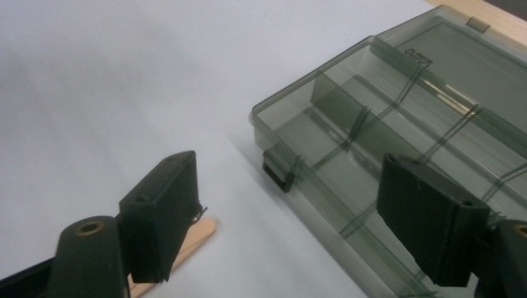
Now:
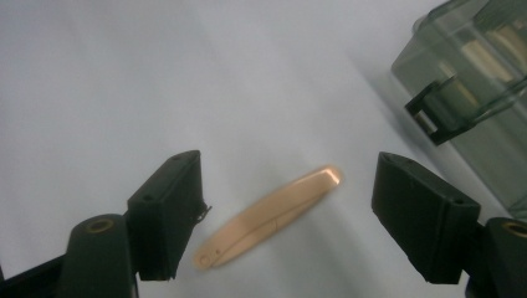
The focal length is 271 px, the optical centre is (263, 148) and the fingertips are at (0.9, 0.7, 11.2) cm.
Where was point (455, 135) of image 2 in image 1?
[292, 182]
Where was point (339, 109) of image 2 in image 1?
[219, 175]
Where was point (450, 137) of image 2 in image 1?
[290, 184]
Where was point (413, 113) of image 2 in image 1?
[268, 171]
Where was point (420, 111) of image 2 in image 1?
[269, 169]
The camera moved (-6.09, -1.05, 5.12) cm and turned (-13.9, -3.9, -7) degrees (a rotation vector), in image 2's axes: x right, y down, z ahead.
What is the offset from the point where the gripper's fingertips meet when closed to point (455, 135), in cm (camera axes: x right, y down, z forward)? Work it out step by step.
Match in image 1: (292, 182)
Lens distortion: small
With the camera's turn undone = (292, 182) rotated by (13.9, 3.9, 7) degrees = (310, 121)
Parallax in x = 310 - 455 = -145 px
Pixels from centre = 310 - 263 = 47 px
Depth = (focal length · move right - pixels from centre · move ahead) / parallax = (271 · (-6.09) - 47 · 5.12) / (-145) = (-1650.39 - 240.64) / (-145) = -1891.03 / (-145) = 13.0 cm
Right of the camera = (x - centre x) · depth / focal length = (455 - 263) · 13.0 / 271 = 9.2 cm
Down from the camera = (y - centre y) · depth / focal length = (135 - 148) · 13.0 / 271 = -0.6 cm
From the fingertips = (right, down, depth) - fingertips = (9.2, -0.6, 13.0) - (0.9, 0.7, 11.2) = (8.3, -1.3, 1.8) cm
Would closing now pinch that exact spot? no
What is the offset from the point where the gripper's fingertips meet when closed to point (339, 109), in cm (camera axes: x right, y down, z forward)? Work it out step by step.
Match in image 1: (219, 175)
Lens distortion: small
With the camera's turn undone = (219, 175) rotated by (13.9, 3.9, 7) degrees = (239, 105)
Parallax in x = 239 - 339 = -100 px
Pixels from centre = 239 - 263 = -24 px
Depth = (focal length · move right - pixels from centre · move ahead) / parallax = (271 · (-6.09) - (-24) · 5.12) / (-100) = (-1650.39 - (-122.88)) / (-100) = -1527.51 / (-100) = 15.3 cm
Right of the camera = (x - centre x) · depth / focal length = (339 - 263) · 15.3 / 271 = 4.3 cm
Down from the camera = (y - centre y) · depth / focal length = (109 - 148) · 15.3 / 271 = -2.2 cm
From the fingertips = (right, down, depth) - fingertips = (4.3, -2.2, 15.3) - (0.9, 0.7, 11.2) = (3.4, -2.9, 4.1) cm
Would closing now pinch that exact spot? no
